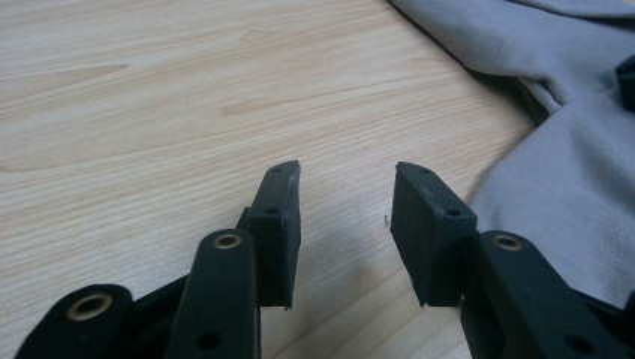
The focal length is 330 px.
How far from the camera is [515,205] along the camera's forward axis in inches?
5.14

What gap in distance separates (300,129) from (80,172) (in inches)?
3.67

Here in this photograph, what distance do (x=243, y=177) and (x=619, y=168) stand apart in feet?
0.555

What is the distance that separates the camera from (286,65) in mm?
183

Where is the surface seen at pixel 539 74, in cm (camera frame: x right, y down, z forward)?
(11.9, -5.7, 17.3)

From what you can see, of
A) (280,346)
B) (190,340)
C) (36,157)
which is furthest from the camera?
(36,157)

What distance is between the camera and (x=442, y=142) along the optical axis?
157 mm

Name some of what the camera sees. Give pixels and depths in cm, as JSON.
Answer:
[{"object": "grey cloth", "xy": [569, 172], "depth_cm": 15.1}]

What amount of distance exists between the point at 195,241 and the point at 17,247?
0.196ft

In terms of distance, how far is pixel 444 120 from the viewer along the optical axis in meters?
0.167

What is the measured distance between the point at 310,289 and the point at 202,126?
0.089 meters

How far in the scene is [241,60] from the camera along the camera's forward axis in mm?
181

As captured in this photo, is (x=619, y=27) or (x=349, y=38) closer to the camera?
(x=349, y=38)

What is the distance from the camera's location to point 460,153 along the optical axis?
0.154 meters

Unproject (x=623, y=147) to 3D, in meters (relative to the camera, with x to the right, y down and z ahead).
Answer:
(0.147, -0.016, 0.155)

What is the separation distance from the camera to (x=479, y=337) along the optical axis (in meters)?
0.066

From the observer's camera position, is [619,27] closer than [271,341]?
No

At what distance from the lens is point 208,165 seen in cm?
13.7
